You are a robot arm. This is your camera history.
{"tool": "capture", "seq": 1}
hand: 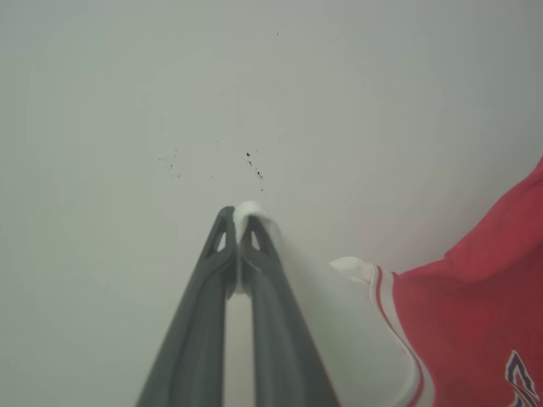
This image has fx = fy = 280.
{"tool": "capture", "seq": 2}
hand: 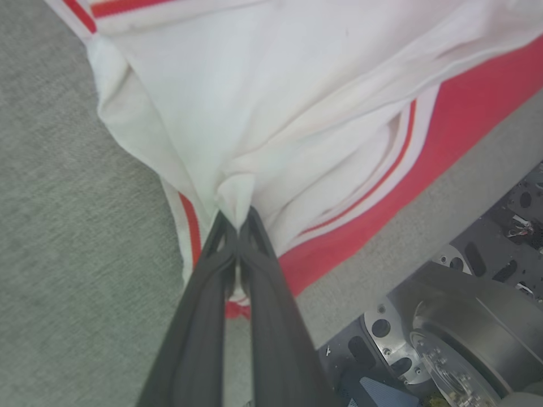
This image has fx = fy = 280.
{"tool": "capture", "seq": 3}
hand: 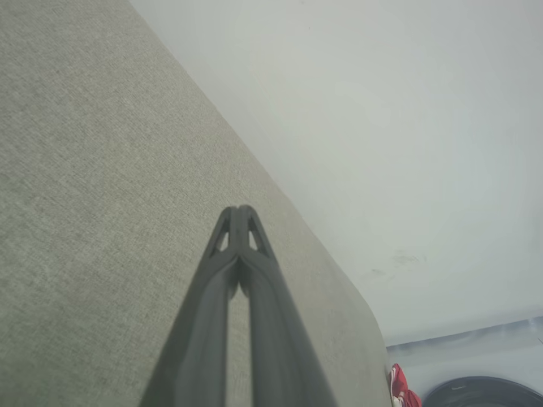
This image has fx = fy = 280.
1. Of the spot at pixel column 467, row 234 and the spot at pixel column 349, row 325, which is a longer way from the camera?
It would be the spot at pixel column 467, row 234.
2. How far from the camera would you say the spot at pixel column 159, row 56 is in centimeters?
Approximately 31.1 cm.
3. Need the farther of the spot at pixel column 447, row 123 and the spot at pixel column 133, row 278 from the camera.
It would be the spot at pixel column 447, row 123.
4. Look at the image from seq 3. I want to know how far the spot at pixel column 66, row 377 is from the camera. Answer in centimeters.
13.0 cm or so.
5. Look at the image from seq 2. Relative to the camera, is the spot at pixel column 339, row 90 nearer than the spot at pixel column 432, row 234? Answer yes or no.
Yes.
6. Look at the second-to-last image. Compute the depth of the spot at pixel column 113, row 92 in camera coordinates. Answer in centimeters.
It's roughly 9.5 cm from the lens.
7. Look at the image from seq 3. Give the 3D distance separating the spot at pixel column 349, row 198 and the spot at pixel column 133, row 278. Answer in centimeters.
Roughly 65.9 cm.
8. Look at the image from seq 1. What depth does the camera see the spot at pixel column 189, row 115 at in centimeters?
The depth is 33.7 cm.
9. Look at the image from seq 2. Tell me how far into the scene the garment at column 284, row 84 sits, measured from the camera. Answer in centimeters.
Maybe 10.8 cm.
